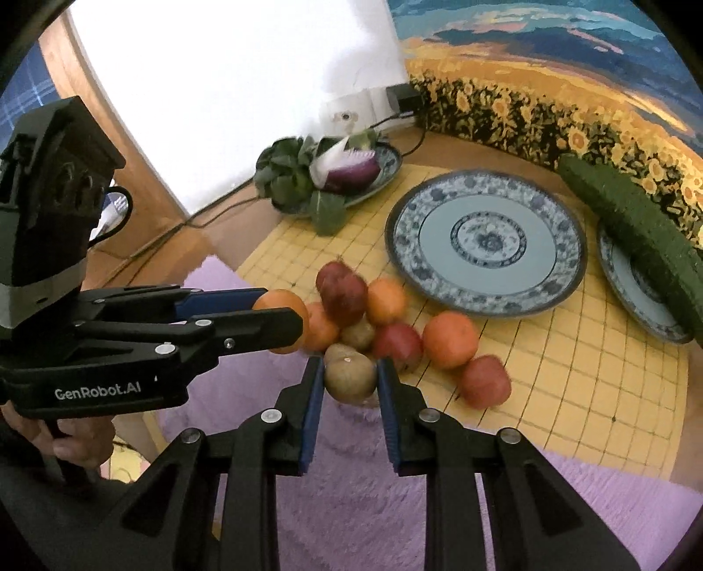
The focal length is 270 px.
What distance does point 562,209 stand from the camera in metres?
0.180

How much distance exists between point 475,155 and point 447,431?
0.352m

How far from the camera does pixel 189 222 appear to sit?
452 millimetres

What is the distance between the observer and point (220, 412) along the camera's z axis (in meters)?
0.180

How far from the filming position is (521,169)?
10.24 inches

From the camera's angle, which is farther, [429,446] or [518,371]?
[518,371]

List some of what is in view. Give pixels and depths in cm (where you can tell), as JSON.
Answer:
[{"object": "cucumber", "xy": [637, 229]}, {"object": "brown kiwi", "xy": [350, 378], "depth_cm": 10.7}, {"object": "empty blue-and-white plate", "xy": [486, 240], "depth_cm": 20.4}, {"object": "red onion", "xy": [352, 169], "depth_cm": 24.7}]

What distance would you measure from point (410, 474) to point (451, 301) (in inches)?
4.98

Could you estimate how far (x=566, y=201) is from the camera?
20.5 cm

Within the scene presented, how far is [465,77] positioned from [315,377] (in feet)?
1.280

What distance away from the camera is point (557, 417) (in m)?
0.116

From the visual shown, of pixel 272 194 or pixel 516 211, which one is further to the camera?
pixel 272 194

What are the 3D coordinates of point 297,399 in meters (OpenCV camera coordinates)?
(-0.019, 0.036, 0.088)

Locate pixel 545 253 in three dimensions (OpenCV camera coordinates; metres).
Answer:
(0.157, -0.033, 0.176)

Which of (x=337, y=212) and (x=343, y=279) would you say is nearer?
(x=343, y=279)

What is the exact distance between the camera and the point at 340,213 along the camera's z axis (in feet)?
0.860

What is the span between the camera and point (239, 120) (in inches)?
14.03

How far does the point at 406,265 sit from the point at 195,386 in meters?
0.206
